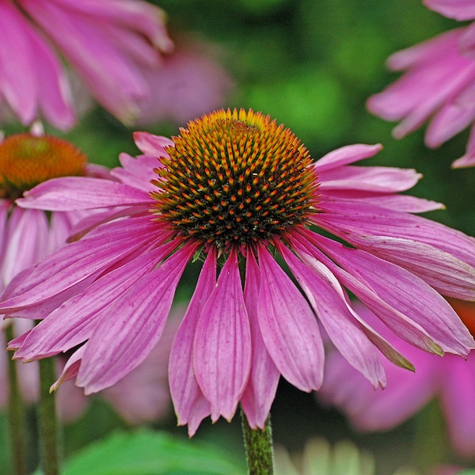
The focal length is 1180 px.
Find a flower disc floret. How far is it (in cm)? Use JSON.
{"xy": [236, 179], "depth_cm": 27.0}
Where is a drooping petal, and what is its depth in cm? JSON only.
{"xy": [184, 354], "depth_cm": 23.3}
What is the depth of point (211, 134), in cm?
27.7
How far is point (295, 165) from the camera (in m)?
0.28
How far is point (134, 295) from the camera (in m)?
0.24
